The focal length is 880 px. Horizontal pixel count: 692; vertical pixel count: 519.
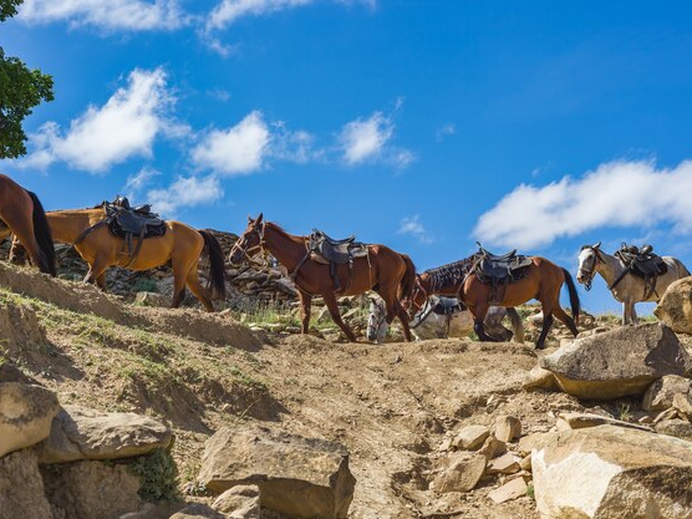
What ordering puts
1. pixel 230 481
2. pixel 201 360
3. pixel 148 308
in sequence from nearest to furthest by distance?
1. pixel 230 481
2. pixel 201 360
3. pixel 148 308

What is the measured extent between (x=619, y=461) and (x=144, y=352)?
592cm

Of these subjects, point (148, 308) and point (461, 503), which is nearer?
point (461, 503)

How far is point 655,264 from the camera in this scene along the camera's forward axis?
21.2 m

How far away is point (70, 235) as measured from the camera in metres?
17.4

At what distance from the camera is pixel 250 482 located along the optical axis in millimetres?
7283

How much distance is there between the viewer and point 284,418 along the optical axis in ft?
36.8

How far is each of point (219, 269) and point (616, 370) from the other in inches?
383

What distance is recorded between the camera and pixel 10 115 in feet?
76.7

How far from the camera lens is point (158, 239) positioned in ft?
59.4

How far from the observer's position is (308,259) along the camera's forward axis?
18526 mm

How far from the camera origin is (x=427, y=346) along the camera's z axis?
51.4 feet

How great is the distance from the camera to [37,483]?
614cm

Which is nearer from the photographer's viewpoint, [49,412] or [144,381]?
[49,412]

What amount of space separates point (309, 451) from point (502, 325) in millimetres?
13949

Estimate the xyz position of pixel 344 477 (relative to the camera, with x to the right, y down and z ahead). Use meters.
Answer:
(-0.02, 1.90, 7.67)

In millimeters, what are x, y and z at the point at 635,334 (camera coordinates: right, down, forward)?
(4210, 1087, 12734)

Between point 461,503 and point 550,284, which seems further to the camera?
point 550,284

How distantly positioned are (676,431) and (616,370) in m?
1.16

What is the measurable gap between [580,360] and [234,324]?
5.78 m

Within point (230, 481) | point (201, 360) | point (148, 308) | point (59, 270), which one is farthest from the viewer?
point (59, 270)

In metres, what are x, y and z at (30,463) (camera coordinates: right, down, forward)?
(-2.20, 1.42, 6.15)

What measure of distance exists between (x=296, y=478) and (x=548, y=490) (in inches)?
111
